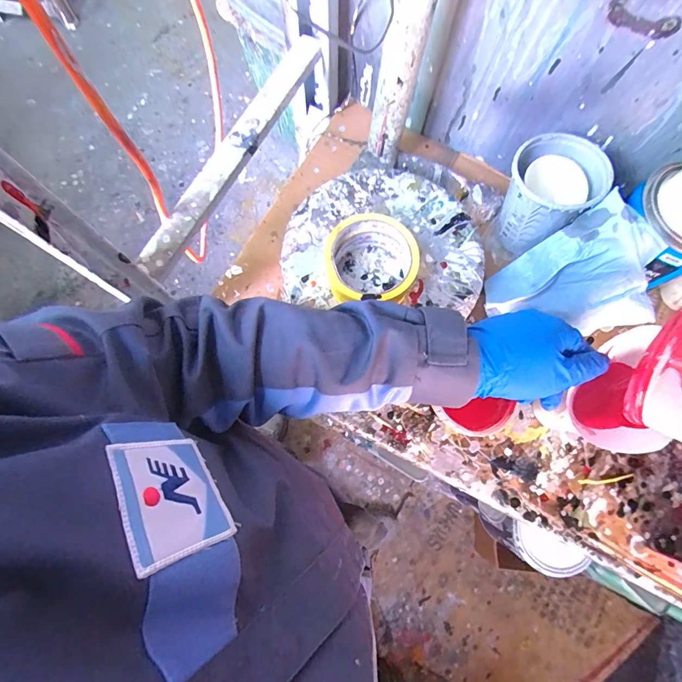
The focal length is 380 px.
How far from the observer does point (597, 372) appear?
1.013 feet

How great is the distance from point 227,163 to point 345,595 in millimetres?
411

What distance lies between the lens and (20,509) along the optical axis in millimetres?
148

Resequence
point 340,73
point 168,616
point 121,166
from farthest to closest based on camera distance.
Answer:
point 121,166
point 340,73
point 168,616

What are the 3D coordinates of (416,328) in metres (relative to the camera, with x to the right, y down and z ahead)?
(0.058, -0.009, 0.295)

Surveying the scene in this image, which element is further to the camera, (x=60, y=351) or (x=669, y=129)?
(x=669, y=129)

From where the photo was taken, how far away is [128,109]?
61.54 inches

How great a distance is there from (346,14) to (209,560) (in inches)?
21.36

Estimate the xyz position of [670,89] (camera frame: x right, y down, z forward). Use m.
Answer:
(0.309, -0.235, 0.359)

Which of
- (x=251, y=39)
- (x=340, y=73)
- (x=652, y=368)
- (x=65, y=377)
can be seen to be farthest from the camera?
(x=251, y=39)

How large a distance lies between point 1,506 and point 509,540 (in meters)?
0.851

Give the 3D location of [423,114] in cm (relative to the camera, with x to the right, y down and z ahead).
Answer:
(11.1, -30.2, 51.2)

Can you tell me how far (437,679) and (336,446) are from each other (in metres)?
0.714

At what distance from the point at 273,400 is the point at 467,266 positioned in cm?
26.1

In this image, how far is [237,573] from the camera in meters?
0.212

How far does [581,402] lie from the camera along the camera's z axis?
385 mm

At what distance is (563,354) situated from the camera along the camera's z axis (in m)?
0.298

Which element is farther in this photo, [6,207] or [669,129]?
[669,129]

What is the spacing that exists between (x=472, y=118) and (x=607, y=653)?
59.54 inches

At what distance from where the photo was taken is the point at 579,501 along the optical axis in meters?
0.429

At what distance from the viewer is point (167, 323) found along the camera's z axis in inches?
10.67

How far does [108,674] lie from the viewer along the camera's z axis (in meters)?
0.150

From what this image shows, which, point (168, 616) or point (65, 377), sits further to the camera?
point (65, 377)
